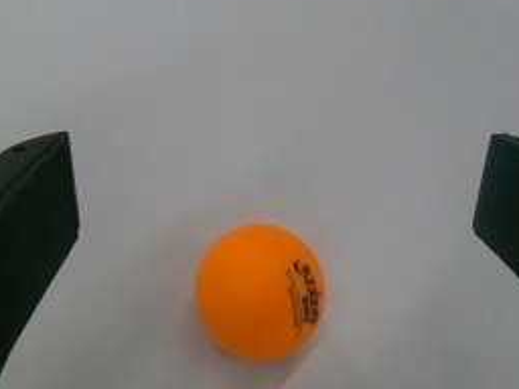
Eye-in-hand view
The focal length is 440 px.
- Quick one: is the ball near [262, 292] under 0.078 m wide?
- Yes.
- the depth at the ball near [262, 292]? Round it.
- Roughly 0.12 m.
